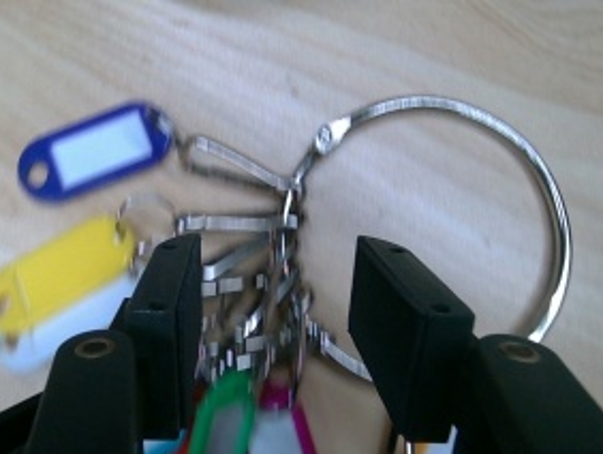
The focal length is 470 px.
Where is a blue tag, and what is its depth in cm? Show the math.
Pixel: (112, 144)
Opposite edges: (20, 181), (169, 122)
Size in pixels = sqrt((169 - 20)^2 + (181 - 122)^2) = 160 px
Actual size ≈ 4.8 cm
Depth = focal length * actual size / size in pixels = 470 * 4.8 / 160 = 14.1 cm
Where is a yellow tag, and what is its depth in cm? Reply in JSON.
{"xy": [84, 260], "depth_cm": 13.2}
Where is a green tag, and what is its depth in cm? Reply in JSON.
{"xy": [221, 431], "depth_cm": 11.8}
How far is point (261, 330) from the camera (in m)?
0.127
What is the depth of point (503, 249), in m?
0.141
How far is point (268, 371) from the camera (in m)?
0.128
